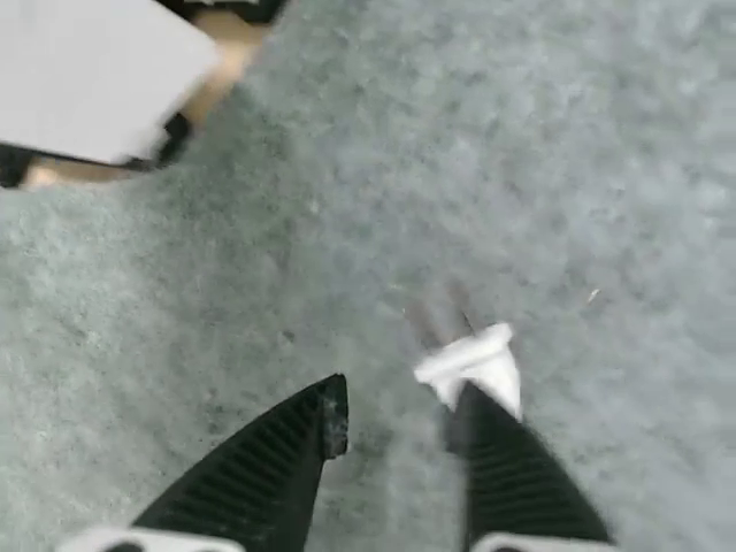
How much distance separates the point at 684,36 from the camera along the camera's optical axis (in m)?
0.121

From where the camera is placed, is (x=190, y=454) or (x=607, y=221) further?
(x=190, y=454)

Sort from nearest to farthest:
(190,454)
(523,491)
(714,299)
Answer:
(523,491) → (714,299) → (190,454)

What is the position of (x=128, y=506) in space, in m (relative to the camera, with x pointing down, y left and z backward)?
(0.082, 0.089, -0.185)

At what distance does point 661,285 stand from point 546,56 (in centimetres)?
6.3

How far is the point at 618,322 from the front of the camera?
13.2 cm

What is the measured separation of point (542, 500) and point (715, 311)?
0.074m

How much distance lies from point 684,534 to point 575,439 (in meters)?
0.035

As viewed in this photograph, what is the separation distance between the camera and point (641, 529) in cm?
13.6

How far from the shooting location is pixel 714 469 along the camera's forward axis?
129mm

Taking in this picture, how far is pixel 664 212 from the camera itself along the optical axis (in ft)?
0.413

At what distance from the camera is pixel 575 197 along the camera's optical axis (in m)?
0.131

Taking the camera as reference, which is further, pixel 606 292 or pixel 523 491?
pixel 606 292

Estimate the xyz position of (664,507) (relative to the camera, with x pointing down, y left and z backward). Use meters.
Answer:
(0.060, -0.074, -0.134)

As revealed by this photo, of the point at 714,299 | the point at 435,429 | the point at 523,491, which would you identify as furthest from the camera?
the point at 435,429

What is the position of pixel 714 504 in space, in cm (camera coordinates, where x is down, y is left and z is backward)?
(5.8, -8.5, -13.0)

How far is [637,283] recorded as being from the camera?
12.9 cm

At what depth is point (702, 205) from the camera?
4.87 inches

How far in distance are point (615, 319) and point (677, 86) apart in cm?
5.7

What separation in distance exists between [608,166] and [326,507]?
128mm

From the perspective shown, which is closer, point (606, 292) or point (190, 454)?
point (606, 292)

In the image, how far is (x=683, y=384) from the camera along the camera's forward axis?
12.9 centimetres
